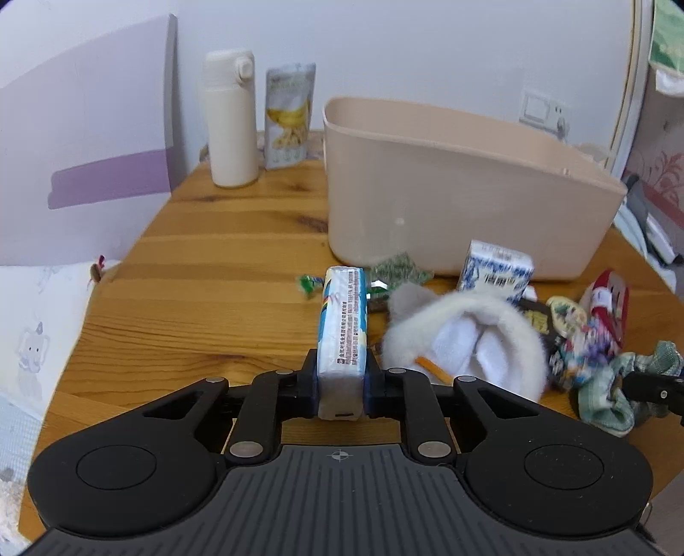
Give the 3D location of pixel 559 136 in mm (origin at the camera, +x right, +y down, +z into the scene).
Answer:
(598, -394, 653)

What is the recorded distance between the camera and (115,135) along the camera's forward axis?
488 millimetres

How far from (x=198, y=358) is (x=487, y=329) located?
184 mm

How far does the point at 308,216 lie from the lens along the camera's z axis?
1.125 ft

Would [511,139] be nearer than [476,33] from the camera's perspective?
Yes

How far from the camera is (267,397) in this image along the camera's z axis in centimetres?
8.4

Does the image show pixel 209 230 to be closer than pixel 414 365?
No

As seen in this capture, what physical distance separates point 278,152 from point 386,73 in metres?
0.334

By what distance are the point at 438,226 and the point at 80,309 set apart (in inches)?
27.12

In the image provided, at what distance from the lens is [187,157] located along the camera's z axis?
0.630 meters

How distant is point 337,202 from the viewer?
0.236 meters

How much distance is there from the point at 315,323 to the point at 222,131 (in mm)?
272

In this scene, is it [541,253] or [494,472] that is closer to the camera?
[494,472]

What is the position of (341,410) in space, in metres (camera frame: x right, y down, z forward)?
(0.000, 0.053, 0.125)

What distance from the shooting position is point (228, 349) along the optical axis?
20.6 centimetres

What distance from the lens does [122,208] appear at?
57.0 centimetres

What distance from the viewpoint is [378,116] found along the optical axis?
34.9 centimetres

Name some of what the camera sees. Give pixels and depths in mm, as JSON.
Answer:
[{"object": "beige bin", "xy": [449, 205], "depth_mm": 214}, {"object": "white bottle", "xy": [231, 124], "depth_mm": 339}, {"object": "banana snack pouch", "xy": [289, 116], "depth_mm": 413}]
